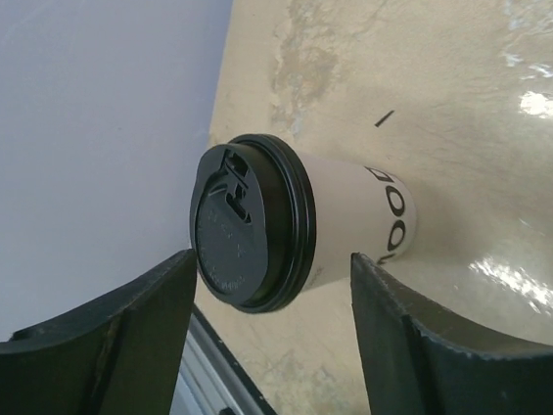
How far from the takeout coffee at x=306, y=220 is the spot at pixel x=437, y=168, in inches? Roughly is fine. 4 in
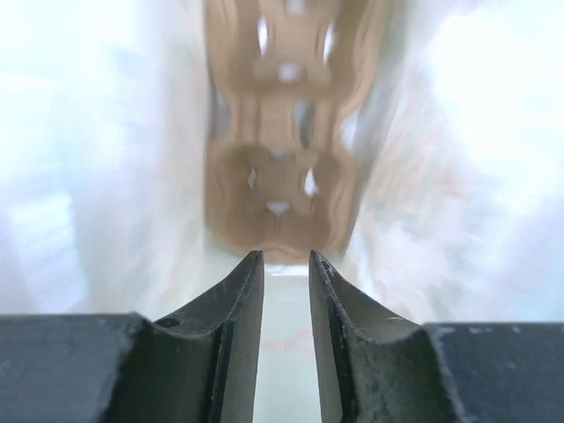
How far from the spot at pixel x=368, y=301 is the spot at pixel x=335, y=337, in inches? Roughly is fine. 1 in
